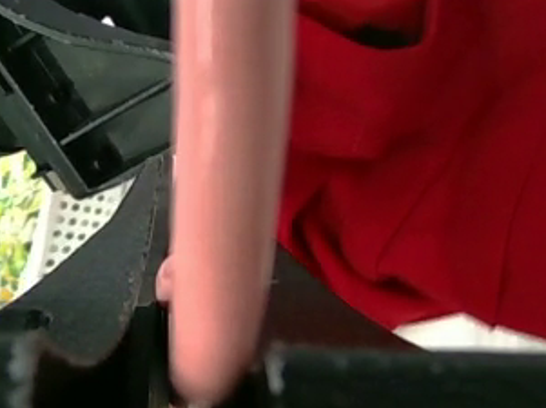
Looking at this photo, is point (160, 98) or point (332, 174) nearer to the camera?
point (160, 98)

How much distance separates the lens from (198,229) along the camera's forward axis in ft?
0.217

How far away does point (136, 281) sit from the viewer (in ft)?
0.287

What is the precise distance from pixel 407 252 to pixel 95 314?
0.303m

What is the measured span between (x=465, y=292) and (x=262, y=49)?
307 millimetres

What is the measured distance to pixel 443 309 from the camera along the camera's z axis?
36.0 centimetres

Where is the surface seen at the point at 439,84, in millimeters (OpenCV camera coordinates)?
(84, -62, 374)

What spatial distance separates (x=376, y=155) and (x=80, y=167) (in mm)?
187

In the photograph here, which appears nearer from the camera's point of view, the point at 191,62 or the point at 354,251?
the point at 191,62

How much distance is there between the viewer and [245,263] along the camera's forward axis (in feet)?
0.224

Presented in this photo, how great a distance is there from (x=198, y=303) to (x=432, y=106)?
0.326 metres

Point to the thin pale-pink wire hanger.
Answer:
[231, 104]

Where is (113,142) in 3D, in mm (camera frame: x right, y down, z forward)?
(-57, -22, 248)

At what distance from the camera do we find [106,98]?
241 millimetres

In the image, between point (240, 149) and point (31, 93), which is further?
point (31, 93)

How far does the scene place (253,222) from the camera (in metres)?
0.066

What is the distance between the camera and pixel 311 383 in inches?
1.45

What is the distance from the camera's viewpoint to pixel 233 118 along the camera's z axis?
61 millimetres
